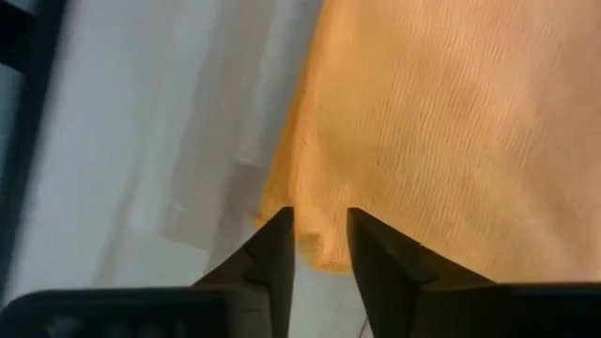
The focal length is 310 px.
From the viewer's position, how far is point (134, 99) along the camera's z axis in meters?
0.149

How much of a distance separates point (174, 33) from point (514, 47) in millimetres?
159

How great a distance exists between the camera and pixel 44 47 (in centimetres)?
15.0

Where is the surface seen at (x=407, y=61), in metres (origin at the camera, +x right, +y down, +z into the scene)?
(0.049, -0.048, 0.139)

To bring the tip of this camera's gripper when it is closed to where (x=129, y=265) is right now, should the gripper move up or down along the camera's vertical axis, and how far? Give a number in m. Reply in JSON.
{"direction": "down", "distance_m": 0.032}

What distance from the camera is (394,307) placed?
6.9cm

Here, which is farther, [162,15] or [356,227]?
[162,15]

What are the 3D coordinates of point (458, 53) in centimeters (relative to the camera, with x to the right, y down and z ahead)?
(7.3, -5.1, 13.8)

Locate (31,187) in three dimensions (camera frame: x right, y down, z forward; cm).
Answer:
(-13.7, 1.1, 15.5)

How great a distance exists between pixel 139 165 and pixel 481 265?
17.2cm

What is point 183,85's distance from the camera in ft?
0.485

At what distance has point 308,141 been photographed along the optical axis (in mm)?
140

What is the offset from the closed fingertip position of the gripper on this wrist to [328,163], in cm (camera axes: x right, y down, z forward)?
(0.3, -2.0, 3.2)

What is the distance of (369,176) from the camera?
141 millimetres

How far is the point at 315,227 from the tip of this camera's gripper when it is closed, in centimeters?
3.3

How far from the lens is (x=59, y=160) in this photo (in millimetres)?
153

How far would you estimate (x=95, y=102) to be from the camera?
0.494 ft

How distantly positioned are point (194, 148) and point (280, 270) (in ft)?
0.331

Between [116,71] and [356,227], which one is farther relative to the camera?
[116,71]

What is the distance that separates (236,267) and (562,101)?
16.1 cm

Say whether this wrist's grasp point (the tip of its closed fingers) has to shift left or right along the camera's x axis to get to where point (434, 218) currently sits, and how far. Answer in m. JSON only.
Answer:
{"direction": "right", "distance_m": 0.052}

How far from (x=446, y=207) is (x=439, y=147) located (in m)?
0.028

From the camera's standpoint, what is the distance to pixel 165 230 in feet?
0.499

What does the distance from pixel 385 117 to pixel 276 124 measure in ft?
0.166
